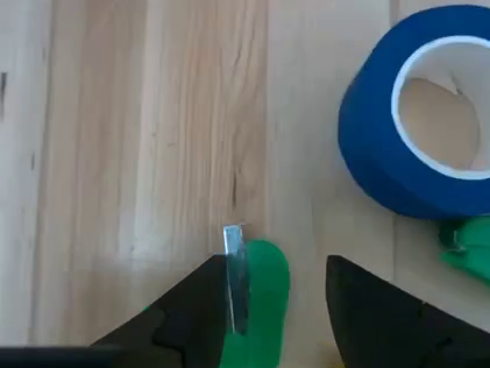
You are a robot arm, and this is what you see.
What's the left-right and up-down distance between where the gripper is pointing and the small green clip at [254, 306]? Answer: 0.007 meters to the left, then 0.009 meters down
